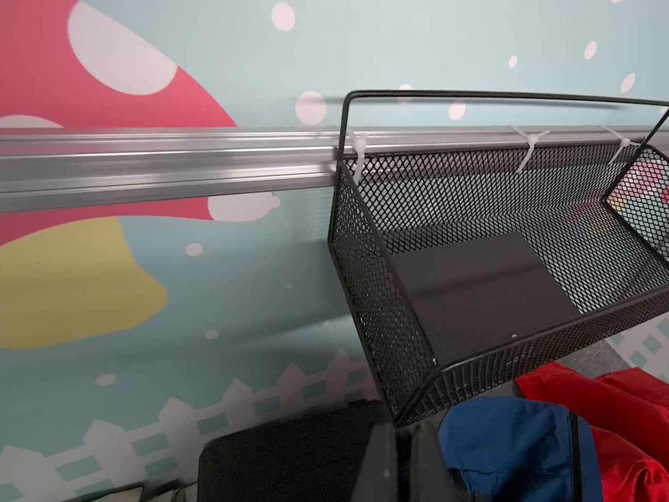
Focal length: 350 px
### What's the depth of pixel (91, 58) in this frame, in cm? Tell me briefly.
Maybe 21.7 centimetres.

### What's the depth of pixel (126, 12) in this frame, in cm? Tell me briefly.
Maybe 20.9 centimetres.

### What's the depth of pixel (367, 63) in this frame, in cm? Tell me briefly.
Maybe 25.8 centimetres.

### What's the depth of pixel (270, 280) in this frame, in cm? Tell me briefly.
Maybe 34.8 centimetres.

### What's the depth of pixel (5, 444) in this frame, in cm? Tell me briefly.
Maybe 36.4 centimetres.

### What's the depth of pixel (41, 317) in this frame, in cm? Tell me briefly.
Maybe 30.1 centimetres.

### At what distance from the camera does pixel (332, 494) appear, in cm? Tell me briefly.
That's 41.5 centimetres.

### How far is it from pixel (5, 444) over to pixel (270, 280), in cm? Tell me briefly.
Around 25.6 centimetres.

